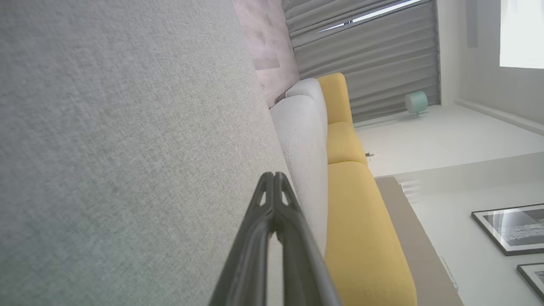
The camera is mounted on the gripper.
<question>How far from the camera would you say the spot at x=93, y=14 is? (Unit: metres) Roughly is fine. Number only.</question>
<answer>0.1</answer>
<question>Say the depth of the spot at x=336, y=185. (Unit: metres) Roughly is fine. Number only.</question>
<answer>1.4</answer>
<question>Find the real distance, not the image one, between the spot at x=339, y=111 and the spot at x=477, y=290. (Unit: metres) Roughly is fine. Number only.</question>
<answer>2.1</answer>
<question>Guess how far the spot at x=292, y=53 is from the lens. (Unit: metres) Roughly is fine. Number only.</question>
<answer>3.1</answer>
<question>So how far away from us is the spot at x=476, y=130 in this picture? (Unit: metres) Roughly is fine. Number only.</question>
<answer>2.1</answer>
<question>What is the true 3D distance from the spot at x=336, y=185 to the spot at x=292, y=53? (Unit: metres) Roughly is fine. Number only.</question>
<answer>2.4</answer>
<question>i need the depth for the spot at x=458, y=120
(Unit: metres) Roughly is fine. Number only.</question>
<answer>2.5</answer>
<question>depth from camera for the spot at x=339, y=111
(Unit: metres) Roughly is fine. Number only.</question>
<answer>2.7</answer>
